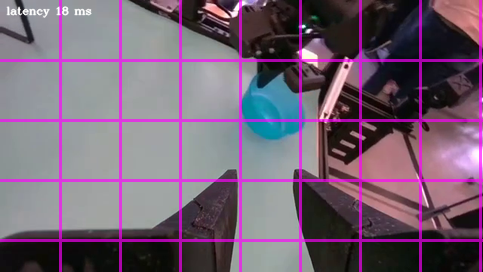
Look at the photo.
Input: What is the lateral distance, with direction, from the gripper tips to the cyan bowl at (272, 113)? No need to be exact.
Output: 4 cm right
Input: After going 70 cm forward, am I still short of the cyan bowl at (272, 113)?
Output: No
